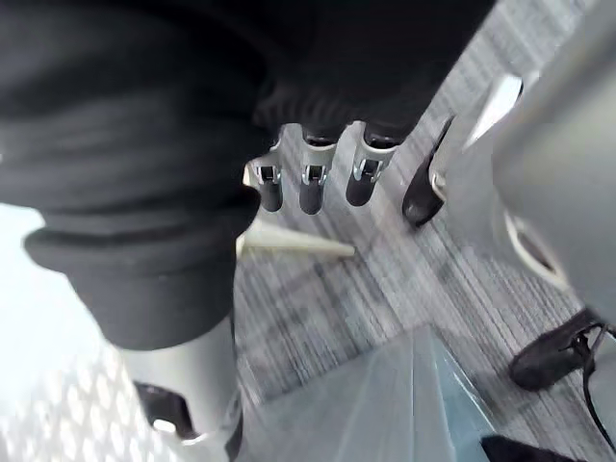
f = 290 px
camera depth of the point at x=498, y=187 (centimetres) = 12
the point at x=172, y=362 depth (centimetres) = 6
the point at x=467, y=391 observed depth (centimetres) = 54
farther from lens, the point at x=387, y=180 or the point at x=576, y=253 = point at x=387, y=180
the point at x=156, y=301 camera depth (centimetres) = 6
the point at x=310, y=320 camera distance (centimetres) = 64
